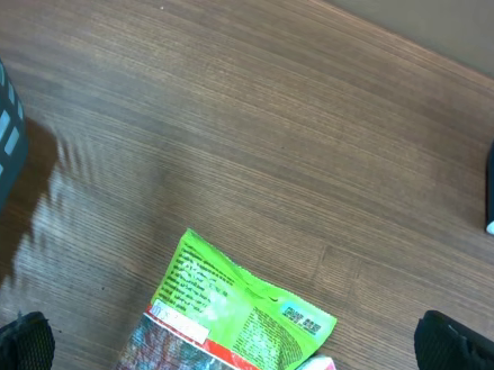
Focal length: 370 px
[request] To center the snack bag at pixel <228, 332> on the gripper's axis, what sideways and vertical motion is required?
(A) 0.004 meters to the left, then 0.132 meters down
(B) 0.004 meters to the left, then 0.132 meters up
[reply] (A)
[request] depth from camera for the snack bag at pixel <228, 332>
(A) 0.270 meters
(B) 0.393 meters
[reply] (A)
